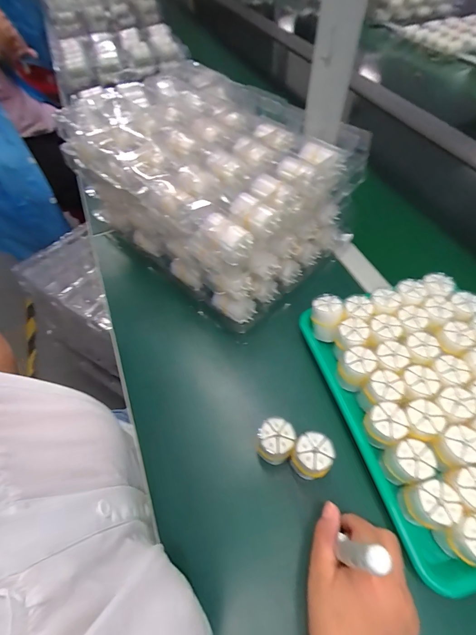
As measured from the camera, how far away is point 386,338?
0.401 metres

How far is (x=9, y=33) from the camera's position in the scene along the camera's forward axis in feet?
3.038

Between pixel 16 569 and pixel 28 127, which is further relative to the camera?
pixel 28 127

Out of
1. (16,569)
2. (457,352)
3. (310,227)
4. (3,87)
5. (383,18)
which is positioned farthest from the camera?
(383,18)

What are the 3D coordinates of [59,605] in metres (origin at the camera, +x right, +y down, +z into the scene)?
(-0.099, 0.158, 0.175)

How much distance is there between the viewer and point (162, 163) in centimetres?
47.3

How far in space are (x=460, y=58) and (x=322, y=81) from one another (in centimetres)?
112.6

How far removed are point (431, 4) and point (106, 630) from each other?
2.106 meters

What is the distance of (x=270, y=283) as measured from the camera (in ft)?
1.584

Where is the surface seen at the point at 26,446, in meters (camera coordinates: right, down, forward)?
(-0.147, 0.089, 0.220)

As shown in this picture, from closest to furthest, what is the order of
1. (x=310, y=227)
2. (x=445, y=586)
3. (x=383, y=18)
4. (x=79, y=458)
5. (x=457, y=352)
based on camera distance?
(x=79, y=458) < (x=445, y=586) < (x=457, y=352) < (x=310, y=227) < (x=383, y=18)

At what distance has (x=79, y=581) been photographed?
0.190 metres

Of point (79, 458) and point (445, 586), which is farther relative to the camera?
point (445, 586)

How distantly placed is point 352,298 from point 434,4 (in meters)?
1.736

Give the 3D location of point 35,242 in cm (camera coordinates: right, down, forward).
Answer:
(-83.4, -30.7, 130.4)

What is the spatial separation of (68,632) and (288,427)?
0.233m

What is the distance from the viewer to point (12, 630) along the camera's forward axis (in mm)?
153

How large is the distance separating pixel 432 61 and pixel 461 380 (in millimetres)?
1363

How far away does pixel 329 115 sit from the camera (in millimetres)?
484

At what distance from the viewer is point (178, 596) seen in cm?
22.4

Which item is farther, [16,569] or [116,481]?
[116,481]

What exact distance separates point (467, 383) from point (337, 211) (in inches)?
11.97

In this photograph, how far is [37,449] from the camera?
0.225 m
